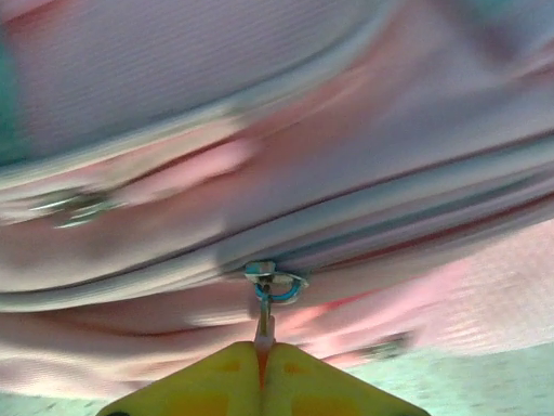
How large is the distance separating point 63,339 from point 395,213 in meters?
0.101

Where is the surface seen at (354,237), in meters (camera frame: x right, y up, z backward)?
(0.020, -0.008, -0.111)

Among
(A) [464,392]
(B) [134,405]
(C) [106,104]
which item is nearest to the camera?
(B) [134,405]

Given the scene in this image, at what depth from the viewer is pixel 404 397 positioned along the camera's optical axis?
22.2 cm

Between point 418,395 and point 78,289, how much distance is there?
18.7cm

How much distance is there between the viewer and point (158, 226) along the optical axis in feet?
0.361

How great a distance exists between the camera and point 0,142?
3.91 inches

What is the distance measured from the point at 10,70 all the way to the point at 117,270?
5.7 centimetres

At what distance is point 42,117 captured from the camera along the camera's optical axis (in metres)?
0.099

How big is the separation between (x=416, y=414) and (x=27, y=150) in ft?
0.326

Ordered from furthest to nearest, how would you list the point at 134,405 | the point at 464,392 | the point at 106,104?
the point at 464,392 → the point at 106,104 → the point at 134,405

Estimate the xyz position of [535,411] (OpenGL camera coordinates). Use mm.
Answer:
(143, -112, -236)

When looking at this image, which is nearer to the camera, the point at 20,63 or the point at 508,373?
the point at 20,63

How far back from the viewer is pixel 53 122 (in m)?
0.099

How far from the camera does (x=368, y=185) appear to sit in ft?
0.346

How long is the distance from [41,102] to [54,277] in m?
0.047

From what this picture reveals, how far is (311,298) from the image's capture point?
0.119 meters

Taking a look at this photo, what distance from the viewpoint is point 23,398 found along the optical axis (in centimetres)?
18.7

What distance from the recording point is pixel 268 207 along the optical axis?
10.8 cm

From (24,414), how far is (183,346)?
12.2 cm

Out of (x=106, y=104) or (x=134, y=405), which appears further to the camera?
(x=106, y=104)

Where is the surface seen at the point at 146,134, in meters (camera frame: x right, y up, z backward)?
(-0.030, 0.017, -0.097)

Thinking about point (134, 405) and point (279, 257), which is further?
point (279, 257)
